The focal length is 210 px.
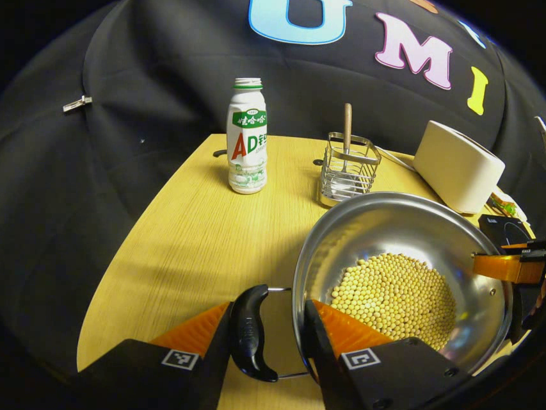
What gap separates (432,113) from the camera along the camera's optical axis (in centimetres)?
53.4

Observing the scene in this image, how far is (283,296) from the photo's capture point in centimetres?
18.4

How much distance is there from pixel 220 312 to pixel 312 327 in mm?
61

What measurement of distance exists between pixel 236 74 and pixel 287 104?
19.0 centimetres

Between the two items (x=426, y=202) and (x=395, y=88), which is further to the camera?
(x=395, y=88)

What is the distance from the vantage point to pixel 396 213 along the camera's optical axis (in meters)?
0.21

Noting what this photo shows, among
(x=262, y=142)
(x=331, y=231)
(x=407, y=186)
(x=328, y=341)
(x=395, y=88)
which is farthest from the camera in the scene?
(x=395, y=88)

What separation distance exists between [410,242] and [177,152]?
67.4 cm

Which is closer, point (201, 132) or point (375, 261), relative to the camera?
point (375, 261)

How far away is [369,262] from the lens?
0.707 feet

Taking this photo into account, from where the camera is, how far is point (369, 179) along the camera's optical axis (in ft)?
0.95

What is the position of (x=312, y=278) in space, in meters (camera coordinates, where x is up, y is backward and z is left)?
(-0.075, -0.172, -0.035)

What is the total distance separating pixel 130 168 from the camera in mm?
536

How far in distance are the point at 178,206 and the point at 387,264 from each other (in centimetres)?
29.4

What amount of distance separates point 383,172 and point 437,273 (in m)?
0.33

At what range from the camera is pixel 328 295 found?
18.1 centimetres

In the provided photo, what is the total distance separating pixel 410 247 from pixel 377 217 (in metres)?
0.08

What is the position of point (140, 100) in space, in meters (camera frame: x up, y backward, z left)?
(0.361, -0.450, 0.398)

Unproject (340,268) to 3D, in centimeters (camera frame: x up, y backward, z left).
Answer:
(-7.6, -20.3, -7.2)

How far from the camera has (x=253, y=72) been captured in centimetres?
47.9

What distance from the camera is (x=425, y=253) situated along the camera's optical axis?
215mm

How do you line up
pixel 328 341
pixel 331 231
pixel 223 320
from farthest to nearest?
pixel 331 231 > pixel 223 320 > pixel 328 341

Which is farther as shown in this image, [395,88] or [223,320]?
[395,88]
